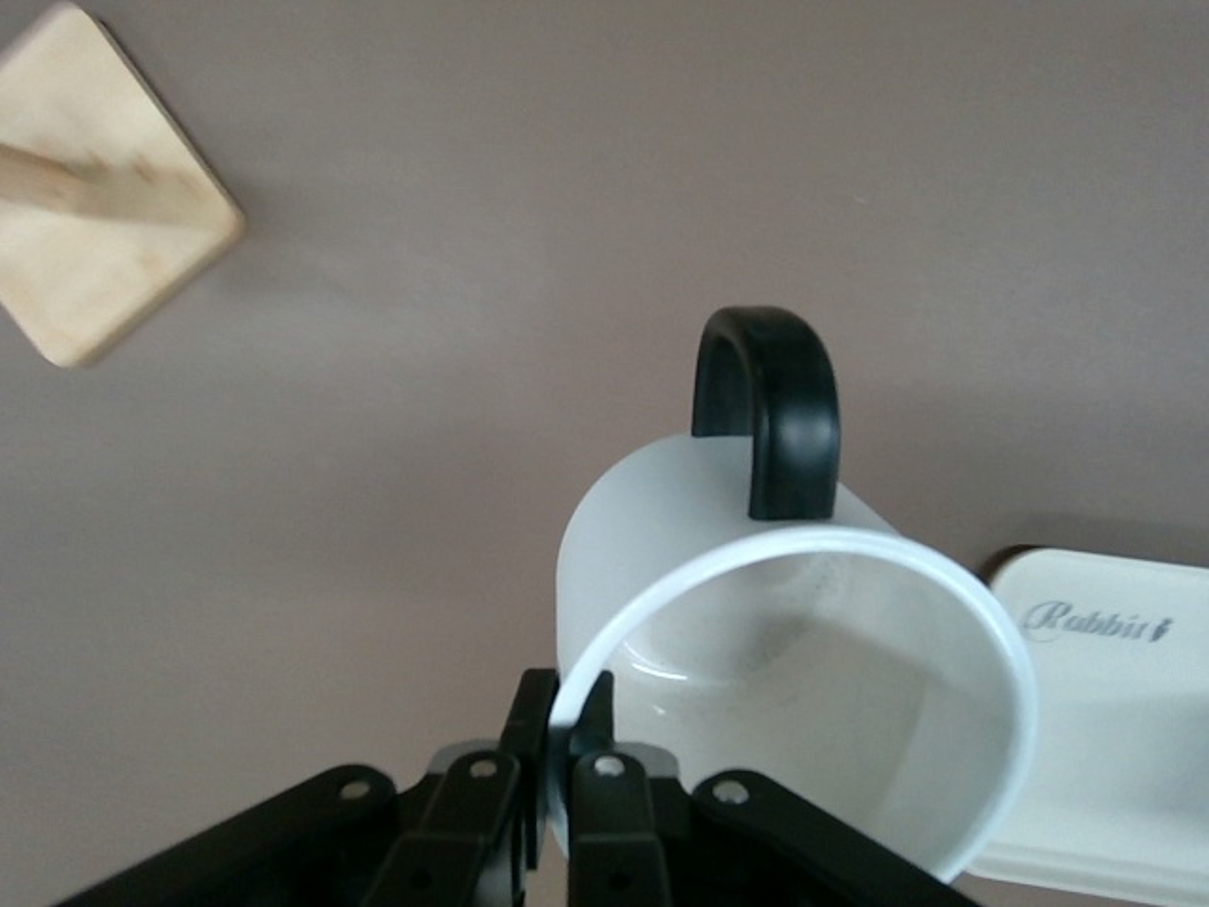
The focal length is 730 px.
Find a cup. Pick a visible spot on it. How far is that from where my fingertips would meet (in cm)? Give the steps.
Where the fingertips would meet: pixel (564, 738), depth ≈ 16.4 cm
Cup: pixel (779, 637), depth ≈ 21.3 cm
Forward = object depth − fingertip depth = 21.3 − 16.4 = 4.9 cm
Right of the fingertips ≈ 6.0 cm
Down from the fingertips ≈ -1.1 cm
Straight-line distance = √(forward² + right² + down²) = √(4.9² + 6.0² + (-1.1)²) = 7.8 cm
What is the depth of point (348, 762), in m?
0.51
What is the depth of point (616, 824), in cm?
10.0
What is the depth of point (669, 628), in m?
0.21
